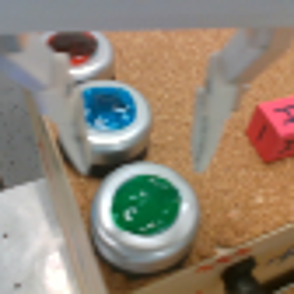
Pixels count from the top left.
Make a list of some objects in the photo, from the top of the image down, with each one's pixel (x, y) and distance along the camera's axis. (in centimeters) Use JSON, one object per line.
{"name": "silver jar with blue lid", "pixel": [92, 57], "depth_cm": 29.4}
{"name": "silver jar with blue lid", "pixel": [117, 117], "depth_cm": 25.9}
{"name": "red block", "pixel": [271, 127], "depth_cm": 27.3}
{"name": "silver jar with blue lid", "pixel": [145, 215], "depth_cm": 21.4}

